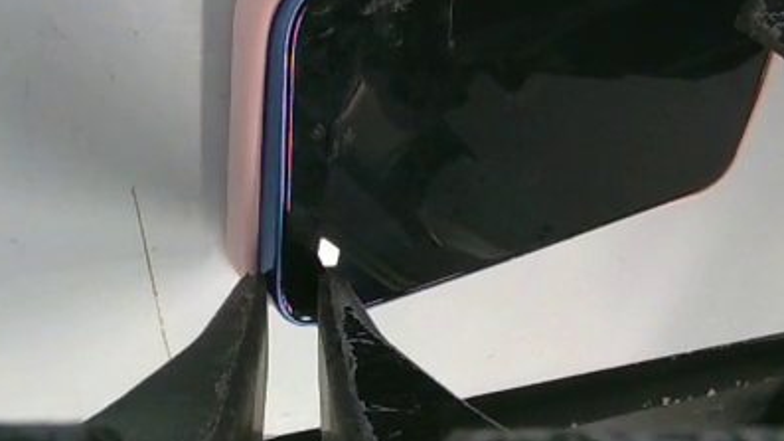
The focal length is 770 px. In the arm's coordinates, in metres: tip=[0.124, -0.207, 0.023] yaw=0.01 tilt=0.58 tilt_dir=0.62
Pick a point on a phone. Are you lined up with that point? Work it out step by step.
Phone: at (463, 97)
Spot straight below the gripper: (291, 299)
Offset right in the picture ~ 0.036 m
Offset up in the picture ~ 0.035 m
Picture right, in the arm's axes = (cos(yaw), sin(yaw)) = (cos(0.01), sin(0.01)) = (1.000, 0.010)
Picture up, in the arm's axes = (-sin(yaw), cos(yaw)) = (-0.010, 1.000)
Move = offset right * picture right + offset up * picture up = 0.036 * (1.000, 0.010) + 0.035 * (-0.010, 1.000) = (0.036, 0.035) m
Target = tip + move = (0.124, -0.207) + (0.036, 0.035) = (0.160, -0.172) m
Distance to move = sqrt(0.036**2 + 0.035**2) = 0.050 m
Lined up (within 0.02 m)? 0.050 >= 0.02, so no
